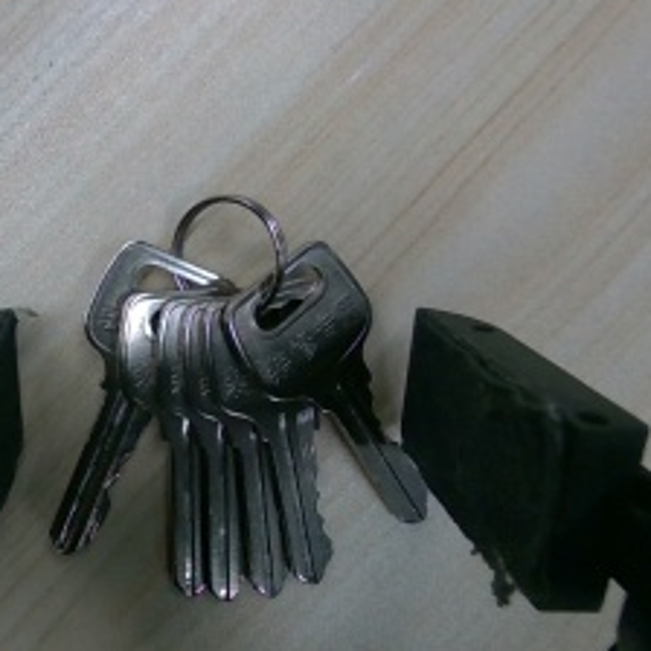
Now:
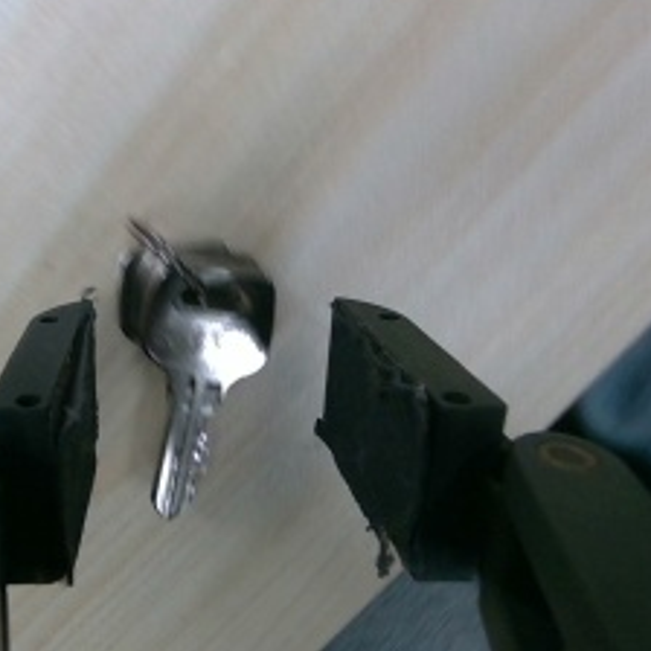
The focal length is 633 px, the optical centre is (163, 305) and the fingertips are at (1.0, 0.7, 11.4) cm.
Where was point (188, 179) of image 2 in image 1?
[310, 194]
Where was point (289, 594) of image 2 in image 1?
out of view
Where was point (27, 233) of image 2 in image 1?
[125, 234]
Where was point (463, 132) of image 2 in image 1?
[602, 174]
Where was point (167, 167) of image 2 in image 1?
[286, 178]
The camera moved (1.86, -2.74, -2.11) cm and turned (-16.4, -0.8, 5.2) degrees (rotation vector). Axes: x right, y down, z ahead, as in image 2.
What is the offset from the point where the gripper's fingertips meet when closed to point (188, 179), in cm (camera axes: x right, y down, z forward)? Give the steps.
Match in image 1: (310, 194)
Lens distortion: small
With the camera's turn undone = (310, 194) rotated by (16.4, 0.8, -5.2) degrees = (314, -24)
Disparity in y = -24 - 179 = -203 px
Pixels from centre = -24 - 305 = -329 px
Depth = (focal length * move down - pixels from centre * move ahead) / disparity = (633 * (-2.74) - (-329) * (-2.11)) / (-203) = (-1734.42 - 694.19) / (-203) = -2428.61 / (-203) = 12.0 cm
Right of the camera = (x - centre x) * depth / focal length = (188 - 163) * 12.0 / 633 = 0.5 cm
Down from the camera = (y - centre y) * depth / focal length = (179 - 305) * 12.0 / 633 = -2.4 cm
Offset = (right, down, depth) - fingertips = (0.5, -2.4, 12.0) - (1.0, 0.7, 11.4) = (-0.5, -3.1, 0.6) cm
Between the fingers? no
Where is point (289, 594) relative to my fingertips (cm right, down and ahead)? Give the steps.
Match in image 1: out of view, so can't triangulate
Estimated depth: about 14.6 cm
Right of the camera = (x - centre x) * depth / focal length = (289 - 163) * 14.6 / 633 = 2.9 cm
Down from the camera = (y - centre y) * depth / focal length = (594 - 305) * 14.6 / 633 = 6.7 cm
Offset = (right, down, depth) - fingertips = (2.9, 6.7, 14.6) - (1.0, 0.7, 11.4) = (1.9, 6.0, 3.2) cm
Between the fingers? no
